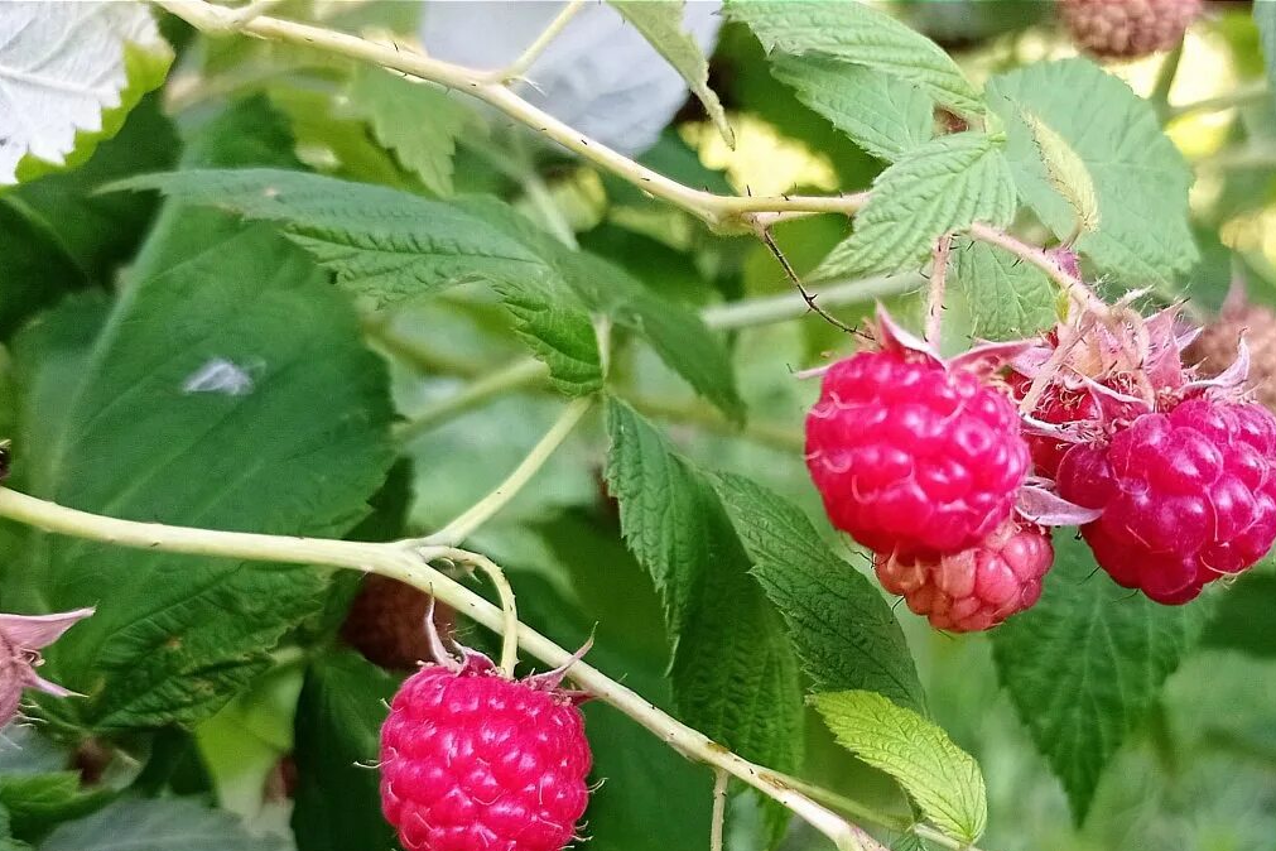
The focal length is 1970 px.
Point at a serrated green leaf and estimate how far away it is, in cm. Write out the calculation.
Pixel: (173, 455)
Opposite edges: (123, 727), (259, 106)
Size in pixels = √((259 − 123)² + (727 − 106)²) = 636 px
Real size ≈ 7.5 cm
Depth = focal length × real size ÷ size in pixels = 1970 × 7.5 ÷ 636 = 23.2 cm
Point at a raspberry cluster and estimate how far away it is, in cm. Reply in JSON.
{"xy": [1064, 457], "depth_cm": 18.8}
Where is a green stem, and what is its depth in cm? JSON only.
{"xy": [360, 561], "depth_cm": 18.8}
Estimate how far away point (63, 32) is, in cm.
19.2
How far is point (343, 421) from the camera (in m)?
0.233
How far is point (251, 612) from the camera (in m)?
0.221
